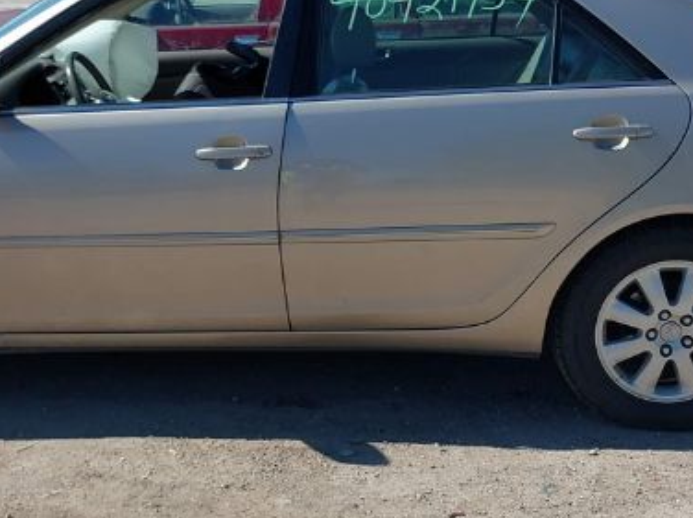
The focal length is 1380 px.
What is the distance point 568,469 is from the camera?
4.44 m

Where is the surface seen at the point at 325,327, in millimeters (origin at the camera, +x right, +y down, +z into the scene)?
(-73, 231, 4693)

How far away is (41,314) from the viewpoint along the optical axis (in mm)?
4711

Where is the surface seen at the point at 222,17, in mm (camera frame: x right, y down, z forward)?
(-545, -1058, 6033)

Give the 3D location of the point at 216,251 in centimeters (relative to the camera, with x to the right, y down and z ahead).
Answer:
(-43, -2, 458)

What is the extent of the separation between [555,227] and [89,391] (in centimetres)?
185

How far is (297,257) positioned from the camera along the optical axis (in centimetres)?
458

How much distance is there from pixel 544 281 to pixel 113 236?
144cm

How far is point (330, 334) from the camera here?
4714mm

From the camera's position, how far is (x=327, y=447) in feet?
15.2

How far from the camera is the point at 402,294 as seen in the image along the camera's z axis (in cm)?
464

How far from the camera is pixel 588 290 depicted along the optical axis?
463 cm

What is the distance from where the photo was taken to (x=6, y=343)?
4.77 m

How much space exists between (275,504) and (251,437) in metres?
0.54

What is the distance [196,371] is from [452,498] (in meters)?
1.47

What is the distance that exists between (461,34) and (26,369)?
7.08 feet

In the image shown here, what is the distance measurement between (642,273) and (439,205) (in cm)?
71

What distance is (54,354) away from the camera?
555 cm
